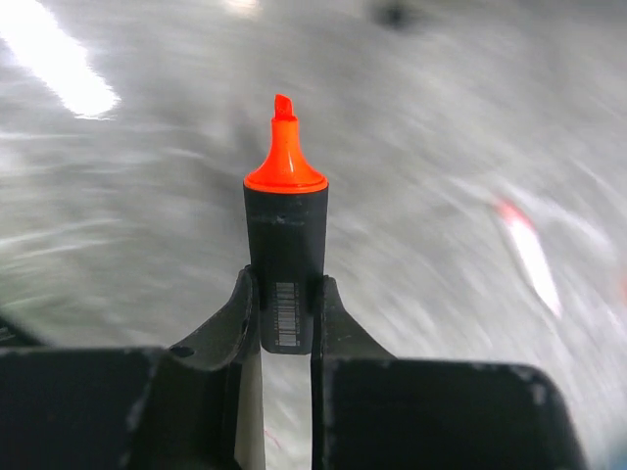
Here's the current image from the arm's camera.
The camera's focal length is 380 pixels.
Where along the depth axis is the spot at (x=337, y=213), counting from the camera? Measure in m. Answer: around 0.197 meters
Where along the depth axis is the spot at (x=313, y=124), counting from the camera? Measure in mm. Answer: around 172 millimeters
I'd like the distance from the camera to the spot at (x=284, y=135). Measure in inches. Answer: around 4.5 inches
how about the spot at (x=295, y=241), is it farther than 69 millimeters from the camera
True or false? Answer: true
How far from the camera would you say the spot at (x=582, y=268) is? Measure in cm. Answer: around 28.4 centimeters
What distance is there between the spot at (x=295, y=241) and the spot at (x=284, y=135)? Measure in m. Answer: around 0.033 meters
